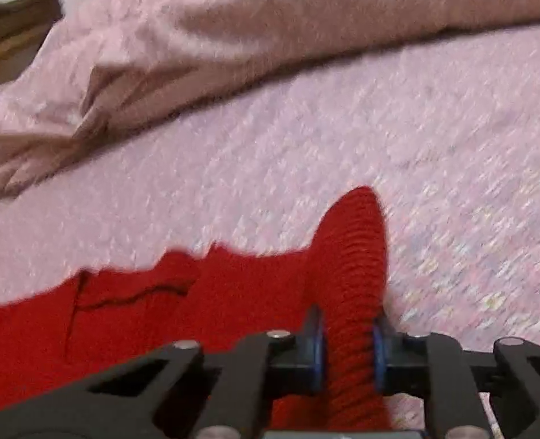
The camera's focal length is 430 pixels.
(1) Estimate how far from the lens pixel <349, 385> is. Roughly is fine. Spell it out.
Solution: eleven centimetres
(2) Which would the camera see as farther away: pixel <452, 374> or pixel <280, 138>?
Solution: pixel <280, 138>
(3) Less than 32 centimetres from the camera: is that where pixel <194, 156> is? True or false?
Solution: false
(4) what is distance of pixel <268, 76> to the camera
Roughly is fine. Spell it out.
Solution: sixty-one centimetres
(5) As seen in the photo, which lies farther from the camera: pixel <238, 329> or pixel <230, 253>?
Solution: pixel <230, 253>
